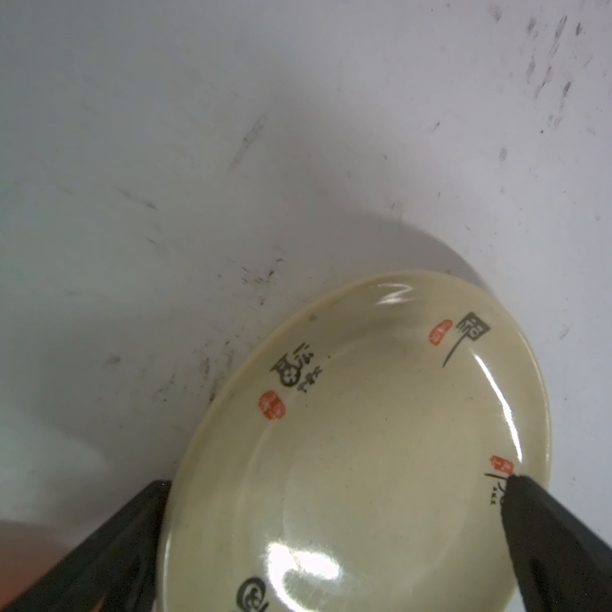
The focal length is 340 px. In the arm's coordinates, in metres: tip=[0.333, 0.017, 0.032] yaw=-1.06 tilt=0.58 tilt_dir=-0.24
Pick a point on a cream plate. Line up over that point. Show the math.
Cream plate: at (352, 440)
Going straight down, the gripper lands at: (314, 464)
Gap right in the image ≈ 0.014 m
Gap up in the image ≈ 0.005 m
Image right, in the arm's axes = (cos(yaw), sin(yaw)) = (cos(-1.06), sin(-1.06)) = (0.489, -0.872)
Image up, in the arm's axes = (-sin(yaw), cos(yaw)) = (0.872, 0.489)
Move = gap right × image right + gap up × image up = 0.014 × (0.489, -0.872) + 0.005 × (0.872, 0.489) = (0.011, -0.010) m
New position = tip + move = (0.333, 0.017) + (0.011, -0.010) = (0.344, 0.007) m
Distance to move = √(0.011² + (-0.010)²) = 0.015 m
Lined up to begin with (within 0.02 m)? 0.015 < 0.02, so yes
